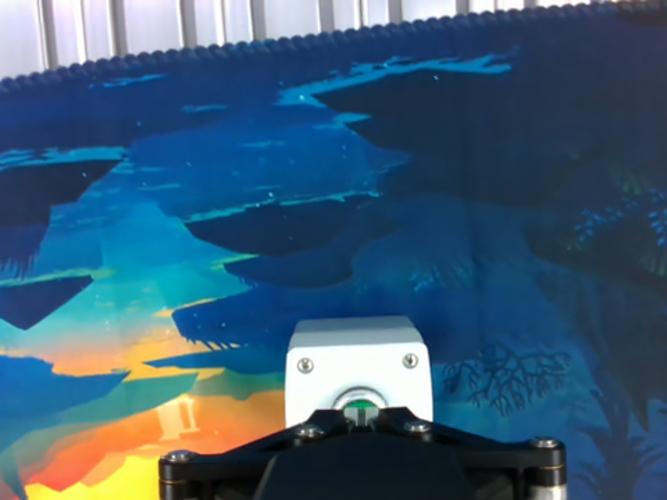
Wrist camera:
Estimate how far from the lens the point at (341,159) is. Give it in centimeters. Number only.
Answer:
37.4
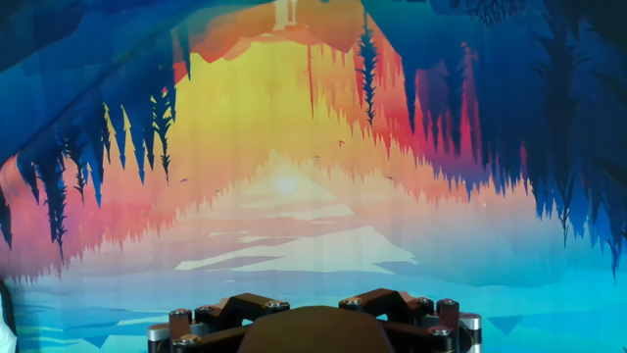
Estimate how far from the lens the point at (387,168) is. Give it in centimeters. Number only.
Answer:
44.4
